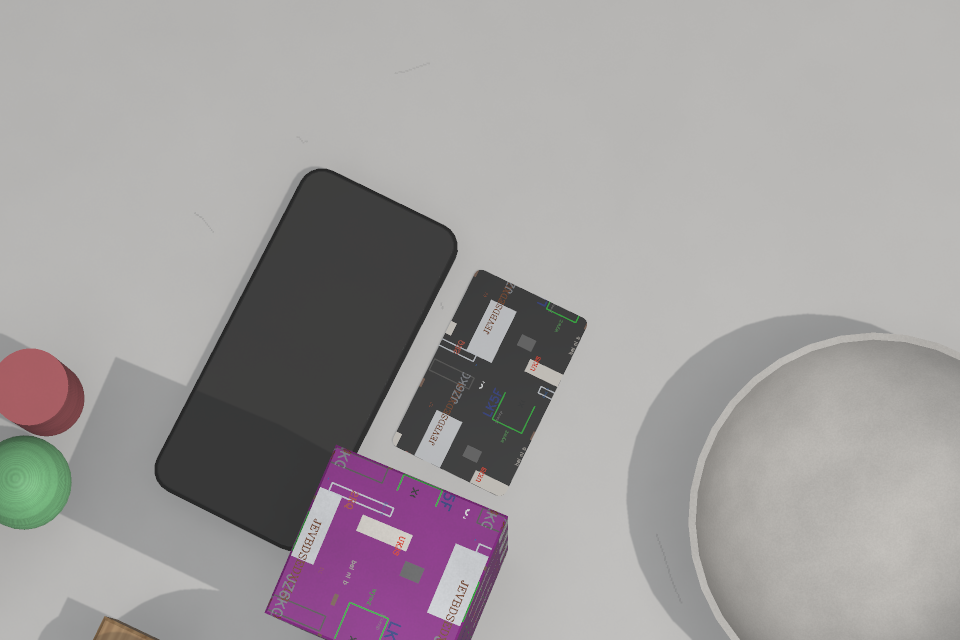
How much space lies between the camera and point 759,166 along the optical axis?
113.9cm

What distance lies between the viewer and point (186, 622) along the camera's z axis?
1.111 m

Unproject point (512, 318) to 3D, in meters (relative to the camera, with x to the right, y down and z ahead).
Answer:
(0.014, -0.001, 1.129)

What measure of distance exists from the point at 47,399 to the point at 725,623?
0.296 metres

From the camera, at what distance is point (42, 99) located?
1.147m

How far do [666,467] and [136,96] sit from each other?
284mm

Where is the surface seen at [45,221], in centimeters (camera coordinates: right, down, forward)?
(-19.0, -4.3, 113.9)

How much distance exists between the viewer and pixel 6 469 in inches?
42.62

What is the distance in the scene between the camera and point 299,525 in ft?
3.638

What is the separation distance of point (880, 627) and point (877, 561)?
0.092ft

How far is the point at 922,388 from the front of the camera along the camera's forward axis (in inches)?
43.35

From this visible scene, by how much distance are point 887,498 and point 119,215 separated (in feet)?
1.165

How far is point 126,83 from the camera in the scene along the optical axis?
114.8 cm

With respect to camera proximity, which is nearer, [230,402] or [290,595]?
[290,595]

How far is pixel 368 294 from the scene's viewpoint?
1124 millimetres

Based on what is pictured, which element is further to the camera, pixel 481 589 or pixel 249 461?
pixel 249 461

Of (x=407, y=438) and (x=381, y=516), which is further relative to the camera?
(x=407, y=438)
